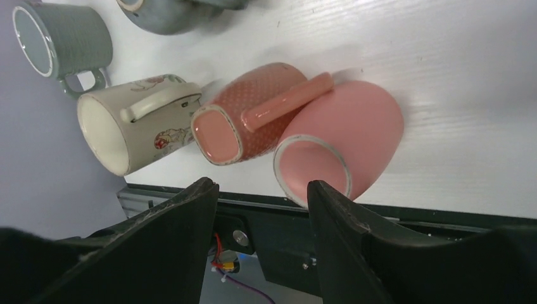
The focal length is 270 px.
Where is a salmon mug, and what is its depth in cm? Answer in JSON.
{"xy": [241, 121], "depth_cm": 20.4}
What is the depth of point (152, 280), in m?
0.069
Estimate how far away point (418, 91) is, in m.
0.218
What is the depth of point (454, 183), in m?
0.230
